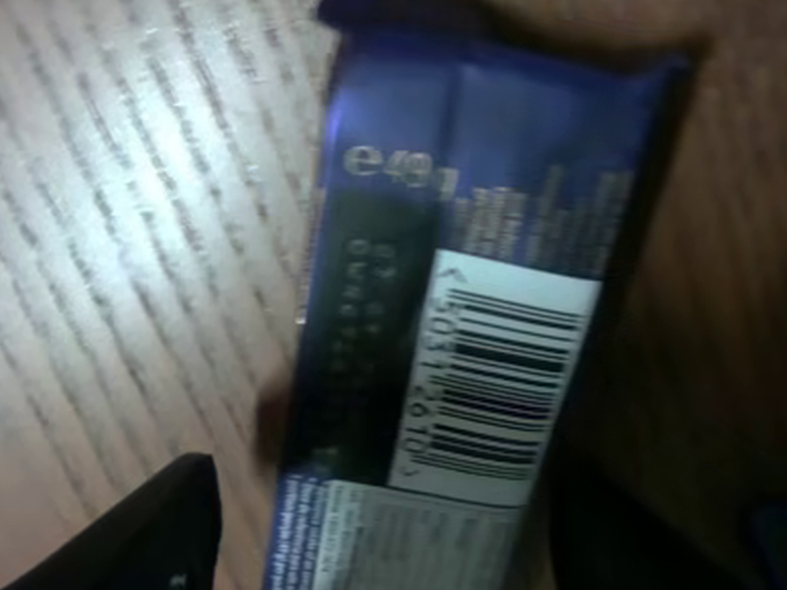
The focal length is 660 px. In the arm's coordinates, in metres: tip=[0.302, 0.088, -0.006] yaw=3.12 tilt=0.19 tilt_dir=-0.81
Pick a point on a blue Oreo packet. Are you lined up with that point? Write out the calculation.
Blue Oreo packet: pixel (489, 135)
Where the gripper would land: (373, 491)
Offset right in the image ~ 0.013 m
Offset up in the image ~ 0.052 m
Image right, in the arm's axes = (cos(yaw), sin(yaw)) = (cos(3.12), sin(3.12)) = (-1.000, 0.022)
Image up, in the arm's axes = (-sin(yaw), cos(yaw)) = (-0.022, -1.000)
Move = offset right * image right + offset up * image up = 0.013 * (-1.000, 0.022) + 0.052 * (-0.022, -1.000) = (-0.014, -0.052) m
New position = tip + move = (0.302, 0.088) + (-0.014, -0.052) = (0.288, 0.036) m
Length of the move = sqrt((-0.014)**2 + (-0.052)**2) = 0.054 m
Lined up (within 0.02 m)? 0.054 >= 0.02, so no
